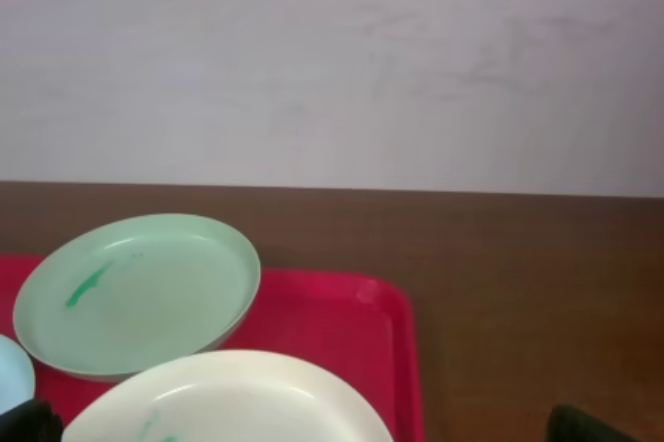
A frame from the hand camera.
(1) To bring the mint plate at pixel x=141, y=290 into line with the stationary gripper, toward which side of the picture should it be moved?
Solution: right
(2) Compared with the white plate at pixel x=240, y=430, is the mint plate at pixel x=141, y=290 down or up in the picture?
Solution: up
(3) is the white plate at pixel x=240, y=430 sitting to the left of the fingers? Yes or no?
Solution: yes
